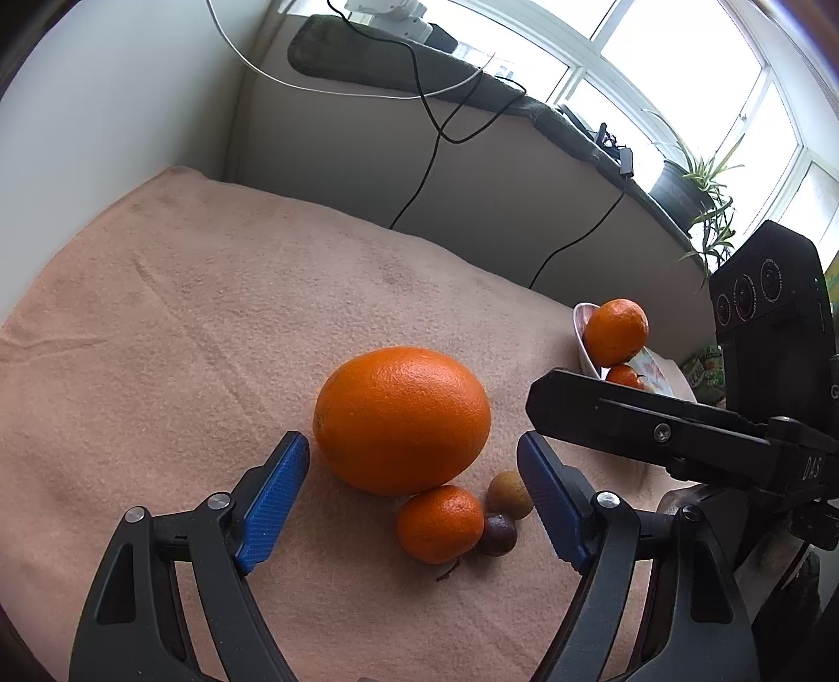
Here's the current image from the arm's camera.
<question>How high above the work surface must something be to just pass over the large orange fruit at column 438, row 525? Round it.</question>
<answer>It reaches 3 cm.</answer>
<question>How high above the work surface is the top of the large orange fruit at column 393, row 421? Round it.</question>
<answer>It reaches 5 cm.</answer>
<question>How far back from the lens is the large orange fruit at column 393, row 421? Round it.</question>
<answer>It's about 11 cm away.</answer>
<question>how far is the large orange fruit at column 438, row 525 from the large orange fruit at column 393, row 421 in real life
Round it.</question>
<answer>About 5 cm, straight-line.</answer>
